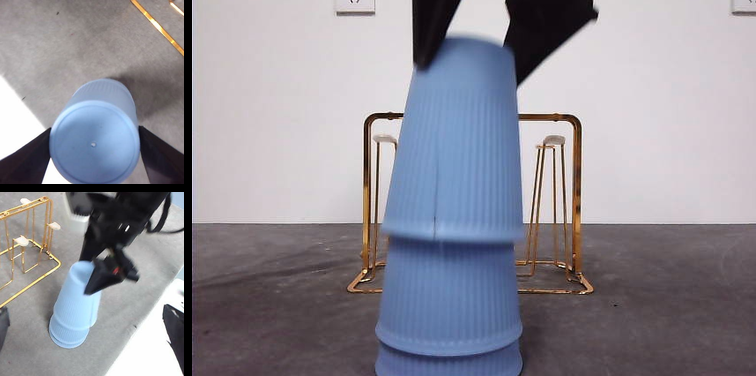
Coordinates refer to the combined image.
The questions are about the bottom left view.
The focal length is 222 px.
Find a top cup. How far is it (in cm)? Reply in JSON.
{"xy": [81, 287], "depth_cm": 34.5}
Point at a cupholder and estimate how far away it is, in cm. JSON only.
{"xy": [0, 256], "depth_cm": 58.5}
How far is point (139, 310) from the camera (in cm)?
56.3
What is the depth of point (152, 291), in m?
0.62
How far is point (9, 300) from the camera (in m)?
0.51
